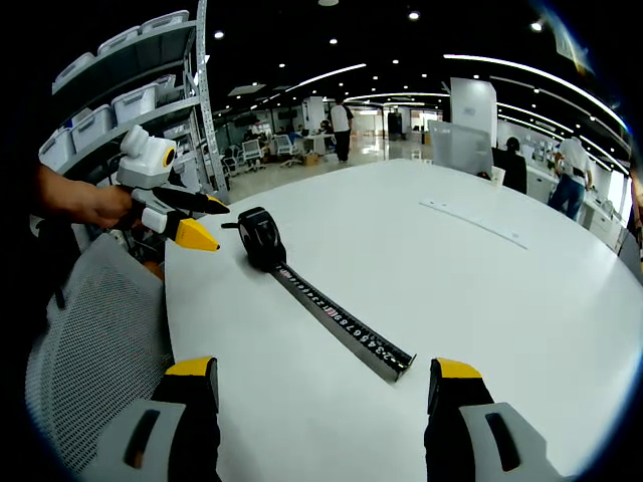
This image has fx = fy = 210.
How far off is pixel (397, 422) from whoever took this picture in m?
Answer:
0.131
Work out how far pixel (319, 151) is from pixel (397, 422). I need it in m.
Answer:
4.959
How far off is pixel (286, 254) from pixel (185, 189) in m?
Answer:
0.199
what depth is pixel (361, 310) at
I need it in m.
Answer:
0.240
How far from the camera would you say pixel (359, 106) is in m?
Answer:
4.495
